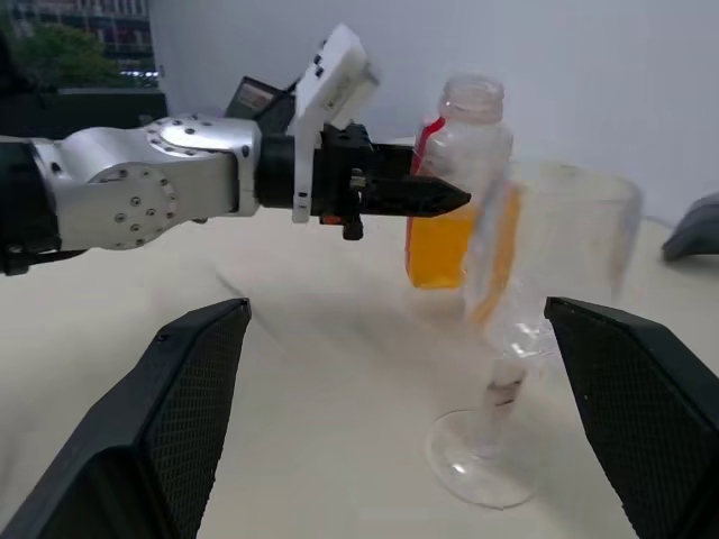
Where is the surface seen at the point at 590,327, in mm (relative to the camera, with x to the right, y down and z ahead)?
(47, 12, 87)

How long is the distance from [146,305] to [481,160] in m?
0.288

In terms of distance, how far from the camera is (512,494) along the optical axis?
248 mm

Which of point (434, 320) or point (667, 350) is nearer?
point (667, 350)

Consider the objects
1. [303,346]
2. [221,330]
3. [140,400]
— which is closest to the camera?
[140,400]

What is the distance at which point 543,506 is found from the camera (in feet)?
0.794

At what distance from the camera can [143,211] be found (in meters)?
0.264

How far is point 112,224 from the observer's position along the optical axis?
259mm

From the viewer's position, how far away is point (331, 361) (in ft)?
1.081

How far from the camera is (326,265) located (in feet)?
1.473

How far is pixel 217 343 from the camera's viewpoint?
0.269ft

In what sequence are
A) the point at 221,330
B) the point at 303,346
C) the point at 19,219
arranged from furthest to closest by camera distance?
the point at 303,346 > the point at 19,219 > the point at 221,330

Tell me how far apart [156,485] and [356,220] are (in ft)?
0.869

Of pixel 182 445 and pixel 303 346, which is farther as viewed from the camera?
pixel 303 346

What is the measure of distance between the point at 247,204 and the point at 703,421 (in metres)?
0.283

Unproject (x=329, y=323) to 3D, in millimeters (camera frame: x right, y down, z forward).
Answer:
(-18, 46, 367)

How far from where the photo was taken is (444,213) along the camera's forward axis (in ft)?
1.079

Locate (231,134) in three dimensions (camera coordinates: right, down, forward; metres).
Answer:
(-0.078, -0.088, 0.289)

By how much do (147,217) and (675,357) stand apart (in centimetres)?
26.9

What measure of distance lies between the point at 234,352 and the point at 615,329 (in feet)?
0.241

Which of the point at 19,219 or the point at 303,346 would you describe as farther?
the point at 303,346

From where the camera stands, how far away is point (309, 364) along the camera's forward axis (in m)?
0.325

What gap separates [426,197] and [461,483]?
184mm
